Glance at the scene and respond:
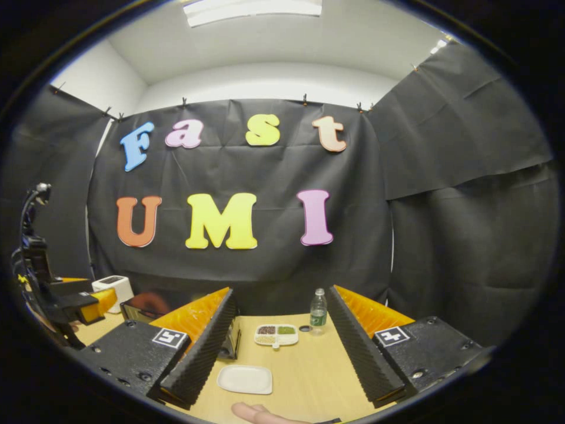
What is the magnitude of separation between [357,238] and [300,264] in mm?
345

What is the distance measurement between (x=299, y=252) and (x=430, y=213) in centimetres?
66.6

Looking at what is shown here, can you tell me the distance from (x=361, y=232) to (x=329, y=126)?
0.759 m

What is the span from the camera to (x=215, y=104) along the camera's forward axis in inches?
40.49

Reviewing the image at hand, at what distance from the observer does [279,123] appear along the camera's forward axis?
1057mm

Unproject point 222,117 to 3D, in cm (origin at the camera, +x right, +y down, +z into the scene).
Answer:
(-37.7, -68.3, 102.0)

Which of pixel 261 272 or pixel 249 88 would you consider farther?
pixel 249 88

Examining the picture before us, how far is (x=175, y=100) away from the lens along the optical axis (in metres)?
1.002

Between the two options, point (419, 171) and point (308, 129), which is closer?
point (419, 171)

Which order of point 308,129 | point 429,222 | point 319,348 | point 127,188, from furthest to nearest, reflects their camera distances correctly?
point 308,129 → point 127,188 → point 429,222 → point 319,348

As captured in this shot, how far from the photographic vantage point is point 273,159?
1.008 meters

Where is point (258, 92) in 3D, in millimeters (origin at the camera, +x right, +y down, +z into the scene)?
(-169, -1006, 1138)

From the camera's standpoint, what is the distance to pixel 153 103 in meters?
0.950

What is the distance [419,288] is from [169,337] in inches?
38.82

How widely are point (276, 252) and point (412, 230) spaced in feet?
2.282

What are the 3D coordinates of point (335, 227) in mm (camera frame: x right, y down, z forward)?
(277, 91, 952)

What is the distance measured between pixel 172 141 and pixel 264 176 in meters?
0.628

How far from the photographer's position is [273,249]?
90.0cm

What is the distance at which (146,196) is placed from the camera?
844mm

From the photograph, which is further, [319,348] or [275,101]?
[275,101]

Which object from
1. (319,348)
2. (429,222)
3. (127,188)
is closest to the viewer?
(319,348)

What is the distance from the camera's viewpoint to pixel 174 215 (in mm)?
865

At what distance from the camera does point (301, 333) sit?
0.588 metres
